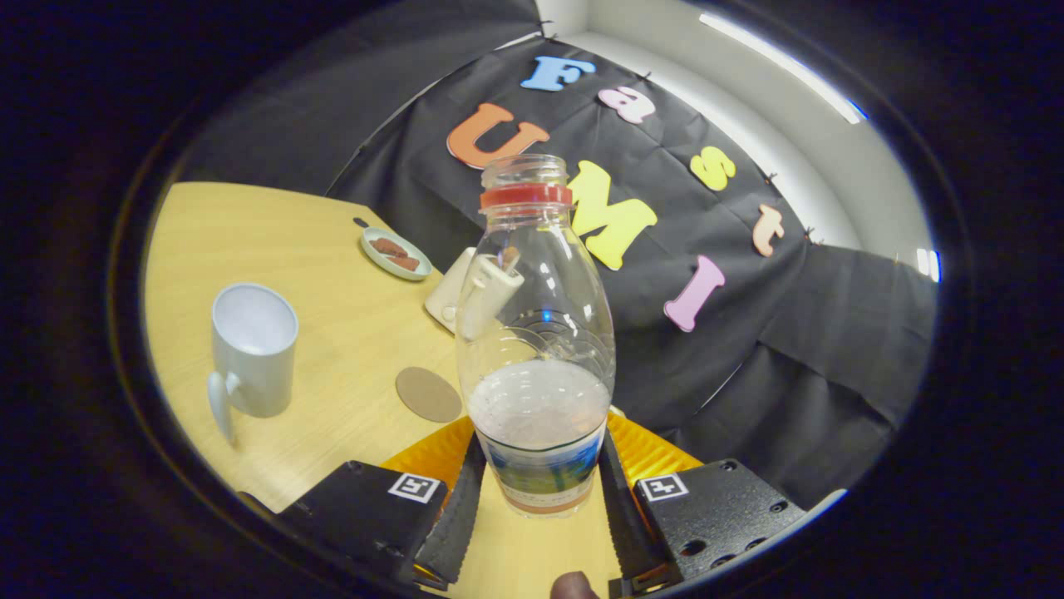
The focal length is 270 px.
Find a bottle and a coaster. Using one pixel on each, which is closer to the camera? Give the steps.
Bottle: pixel (534, 323), depth ≈ 8.5 cm
Coaster: pixel (430, 398), depth ≈ 34.4 cm
Compare the depths: 8.5 < 34.4
Closer to the camera: bottle
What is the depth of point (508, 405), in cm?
8.9
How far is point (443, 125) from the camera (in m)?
0.757
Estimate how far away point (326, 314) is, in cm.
32.0
